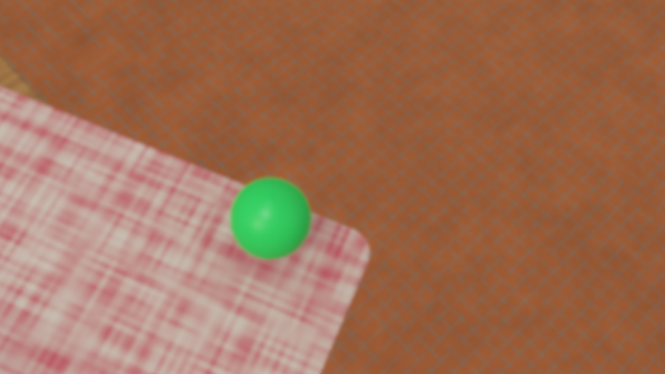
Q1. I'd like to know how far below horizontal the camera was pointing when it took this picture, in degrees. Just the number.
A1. 61

